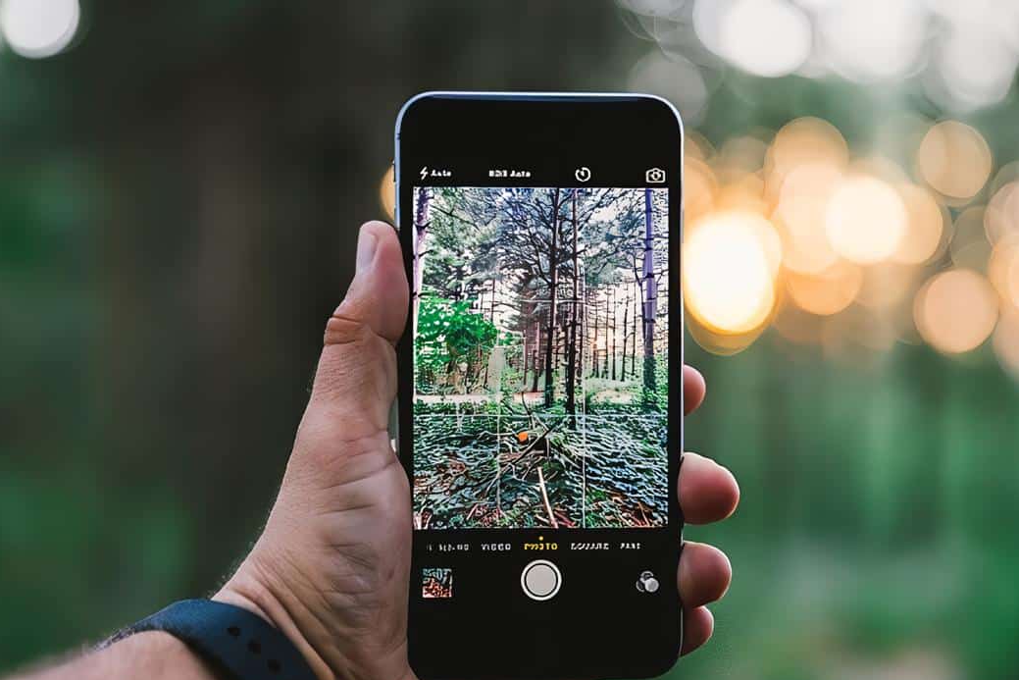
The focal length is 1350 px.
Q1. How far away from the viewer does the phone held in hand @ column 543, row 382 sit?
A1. ~32.1 cm

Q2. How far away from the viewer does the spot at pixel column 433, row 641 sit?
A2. ~31.3 cm

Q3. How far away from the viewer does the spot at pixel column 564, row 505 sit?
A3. ~32.1 cm

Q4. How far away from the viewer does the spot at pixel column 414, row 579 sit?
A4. ~31.6 cm

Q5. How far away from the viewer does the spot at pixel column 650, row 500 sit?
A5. ~32.2 cm

